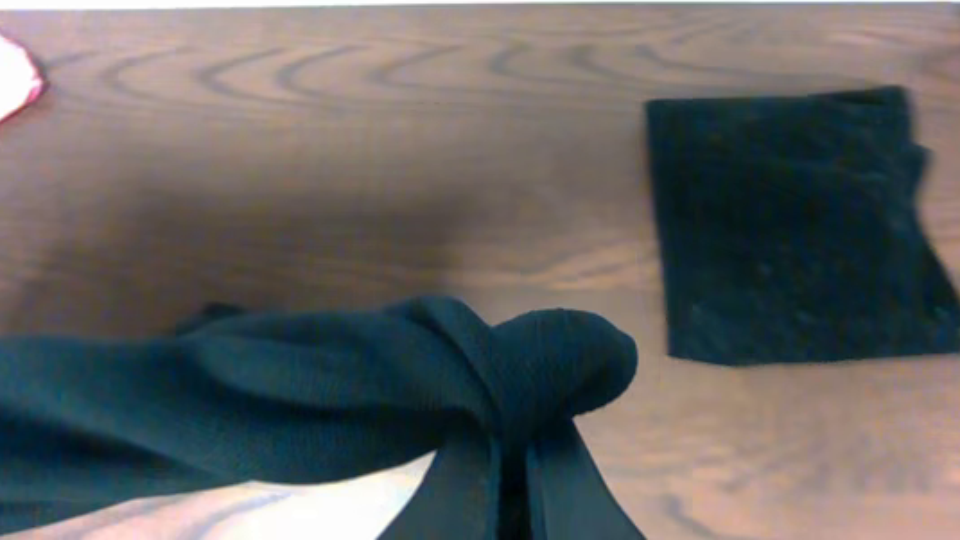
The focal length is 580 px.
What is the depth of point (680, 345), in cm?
50.6
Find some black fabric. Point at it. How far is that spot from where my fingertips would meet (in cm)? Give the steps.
Where the fingertips would meet: at (513, 428), depth ≈ 9.5 cm
Black fabric: at (804, 277), depth ≈ 50.1 cm
Forward = object depth - fingertip depth = 50.1 - 9.5 = 40.6 cm
Right of the fingertips ≈ 25.1 cm
Down from the fingertips ≈ 2.0 cm
Straight-line distance = sqrt(forward^2 + right^2 + down^2) = sqrt(40.6^2 + 25.1^2 + 2.0^2) = 47.8 cm
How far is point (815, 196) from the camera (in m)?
0.522
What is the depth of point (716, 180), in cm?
54.0
